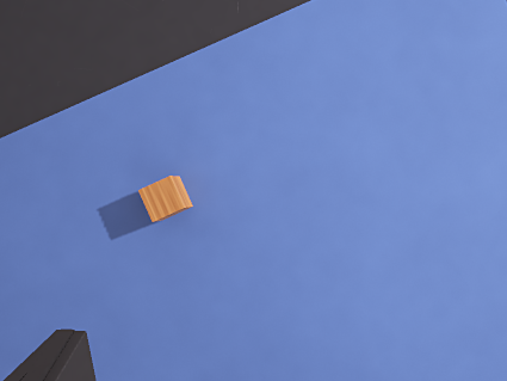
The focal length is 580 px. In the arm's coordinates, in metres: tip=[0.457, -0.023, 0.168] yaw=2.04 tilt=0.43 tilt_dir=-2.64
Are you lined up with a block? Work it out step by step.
Block: at (165, 198)
Where the gripper would land: (334, 241)
Error right in the picture ≈ -0.106 m
Error up in the picture ≈ 0.028 m
Picture right, in the arm's axes = (cos(yaw), sin(yaw)) = (cos(2.04), sin(2.04)) = (-0.452, 0.892)
Picture up, in the arm's axes = (-sin(yaw), cos(yaw)) = (-0.892, -0.452)
Move = error right × picture right + error up × picture up = -0.106 × (-0.452, 0.892) + 0.028 × (-0.892, -0.452) = (0.023, -0.107) m
Goal = tip + move = (0.457, -0.023) + (0.023, -0.107) = (0.480, -0.130) m
Distance to move = √(0.023² + (-0.107)²) = 0.109 m
Lined up (within 0.02 m)? 0.109 ≥ 0.02, so no
